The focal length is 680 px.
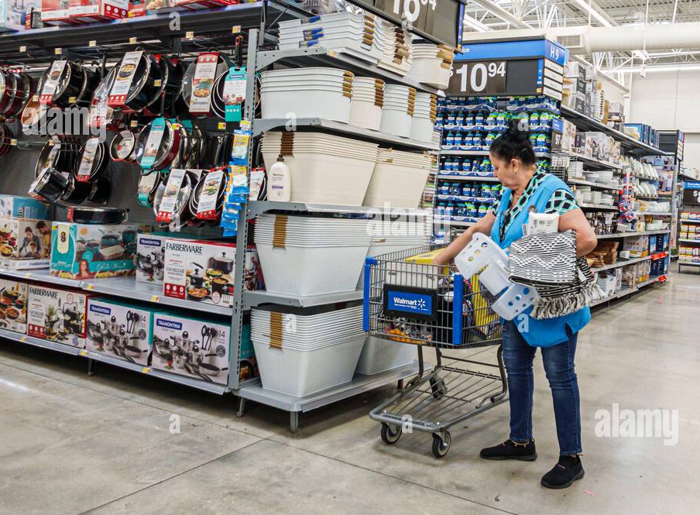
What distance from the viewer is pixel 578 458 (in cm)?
309

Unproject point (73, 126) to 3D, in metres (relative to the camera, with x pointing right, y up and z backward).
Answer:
(-2.08, 0.99, -5.35)

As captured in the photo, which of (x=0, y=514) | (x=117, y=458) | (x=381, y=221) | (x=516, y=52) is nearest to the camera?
(x=0, y=514)

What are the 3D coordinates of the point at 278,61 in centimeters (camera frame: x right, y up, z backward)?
(-41, 113, -398)

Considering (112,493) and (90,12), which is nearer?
(112,493)

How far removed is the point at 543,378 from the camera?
5154 mm

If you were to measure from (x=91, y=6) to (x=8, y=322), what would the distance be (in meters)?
2.31

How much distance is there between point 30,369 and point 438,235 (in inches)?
136

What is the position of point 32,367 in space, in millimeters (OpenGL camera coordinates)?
(-2159, -754, -4866)

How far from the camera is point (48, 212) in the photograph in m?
5.28

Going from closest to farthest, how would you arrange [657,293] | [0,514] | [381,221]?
[0,514] → [381,221] → [657,293]

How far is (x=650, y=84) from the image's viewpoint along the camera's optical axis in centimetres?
2288

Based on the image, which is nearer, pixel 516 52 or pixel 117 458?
pixel 117 458

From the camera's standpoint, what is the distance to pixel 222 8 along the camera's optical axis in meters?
4.08

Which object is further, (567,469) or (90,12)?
(90,12)

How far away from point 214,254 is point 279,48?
3.98 ft

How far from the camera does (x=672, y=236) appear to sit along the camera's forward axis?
1565 centimetres

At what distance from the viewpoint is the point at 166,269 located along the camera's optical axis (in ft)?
13.7

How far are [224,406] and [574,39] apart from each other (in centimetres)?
1299

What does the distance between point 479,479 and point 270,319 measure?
4.57 feet

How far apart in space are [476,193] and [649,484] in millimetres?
4359

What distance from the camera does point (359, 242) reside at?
12.9 feet

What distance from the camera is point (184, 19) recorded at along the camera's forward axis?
4.31 meters
